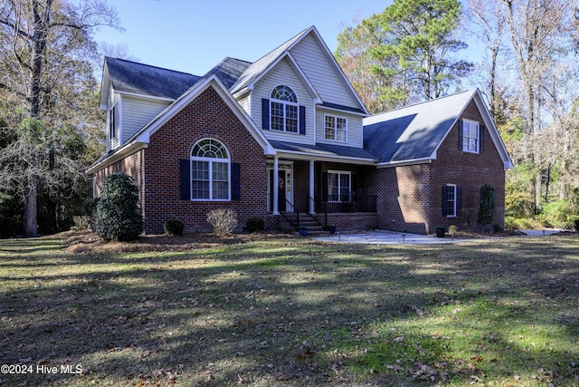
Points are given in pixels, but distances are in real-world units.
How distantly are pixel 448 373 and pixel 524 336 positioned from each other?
1441 mm

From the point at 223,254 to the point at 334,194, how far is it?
9658 millimetres

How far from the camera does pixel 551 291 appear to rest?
5.98m

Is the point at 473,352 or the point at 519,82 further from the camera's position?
the point at 519,82

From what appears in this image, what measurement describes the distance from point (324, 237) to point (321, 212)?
9.96ft

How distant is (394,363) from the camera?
351 cm

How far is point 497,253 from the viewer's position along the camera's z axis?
32.3 ft

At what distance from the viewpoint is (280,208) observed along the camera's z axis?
16.5m

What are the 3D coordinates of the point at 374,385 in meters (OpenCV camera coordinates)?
(0.75, 1.68, 3.16)

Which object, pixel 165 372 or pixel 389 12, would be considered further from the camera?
pixel 389 12

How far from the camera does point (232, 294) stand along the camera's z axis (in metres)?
5.73

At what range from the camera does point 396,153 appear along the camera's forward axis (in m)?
17.3

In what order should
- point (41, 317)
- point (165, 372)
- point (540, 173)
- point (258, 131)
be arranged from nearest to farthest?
point (165, 372)
point (41, 317)
point (258, 131)
point (540, 173)

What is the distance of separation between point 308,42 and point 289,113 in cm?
427

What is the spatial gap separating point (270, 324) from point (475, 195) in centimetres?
1627

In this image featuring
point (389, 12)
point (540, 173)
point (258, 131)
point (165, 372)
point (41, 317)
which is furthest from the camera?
point (389, 12)

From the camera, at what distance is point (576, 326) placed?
4395 mm

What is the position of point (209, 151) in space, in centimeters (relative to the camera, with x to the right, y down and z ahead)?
(-286, -149, 1291)

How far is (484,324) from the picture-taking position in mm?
4500

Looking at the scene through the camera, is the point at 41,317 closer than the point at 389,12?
Yes

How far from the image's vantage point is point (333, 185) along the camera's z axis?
17906 millimetres

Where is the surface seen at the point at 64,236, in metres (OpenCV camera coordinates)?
(-9.50, 1.80, 15.27)

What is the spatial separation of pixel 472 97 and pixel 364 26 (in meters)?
19.6
